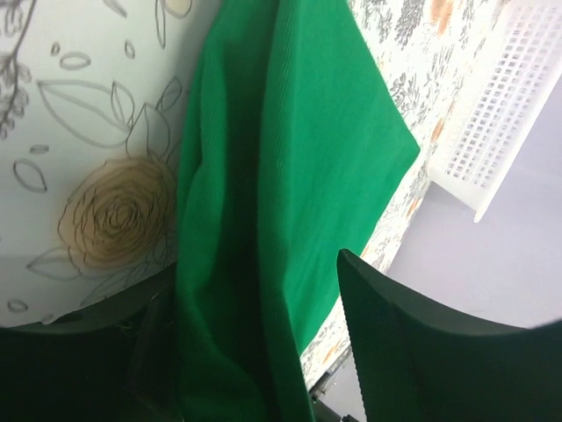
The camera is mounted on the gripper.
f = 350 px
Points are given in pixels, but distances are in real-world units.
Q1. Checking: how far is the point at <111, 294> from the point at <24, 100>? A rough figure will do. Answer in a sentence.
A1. I'd say 7 cm.

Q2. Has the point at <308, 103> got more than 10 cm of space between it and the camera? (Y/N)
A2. Y.

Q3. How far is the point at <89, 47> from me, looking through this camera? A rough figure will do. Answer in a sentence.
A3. The point at <89, 47> sits about 8 cm away.

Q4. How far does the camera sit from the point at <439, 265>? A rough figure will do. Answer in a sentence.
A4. The camera is 75 cm from the point at <439, 265>.

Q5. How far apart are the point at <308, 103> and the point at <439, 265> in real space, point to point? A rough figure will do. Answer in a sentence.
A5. That's roughly 72 cm.

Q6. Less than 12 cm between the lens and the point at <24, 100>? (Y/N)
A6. Y.

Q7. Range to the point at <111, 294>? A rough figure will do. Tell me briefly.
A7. Estimated at 12 cm.

